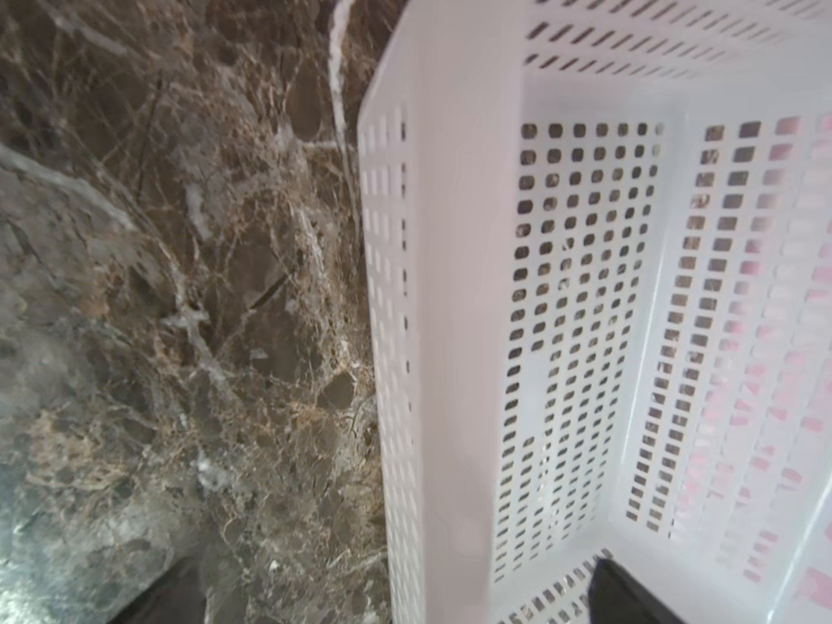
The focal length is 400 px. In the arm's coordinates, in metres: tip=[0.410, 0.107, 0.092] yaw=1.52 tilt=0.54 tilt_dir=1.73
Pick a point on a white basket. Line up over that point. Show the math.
White basket: at (664, 188)
Going straight down, the gripper lands at: (283, 424)
Error right in the picture ≈ 0.220 m
Error up in the picture ≈ 0.085 m
Picture right, in the arm's axes = (cos(yaw), sin(yaw)) = (cos(1.52), sin(1.52)) = (0.051, 0.999)
Picture up, in the arm's axes = (-sin(yaw), cos(yaw)) = (-0.999, 0.051)
Move = error right × picture right + error up × picture up = 0.220 × (0.051, 0.999) + 0.085 × (-0.999, 0.051) = (-0.074, 0.224) m
Goal = tip + move = (0.410, 0.107) + (-0.074, 0.224) = (0.336, 0.331) m
Length of the move = √((-0.074)² + 0.224²) = 0.236 m
Already lined up (within 0.02 m)? 0.236 ≥ 0.02, so no
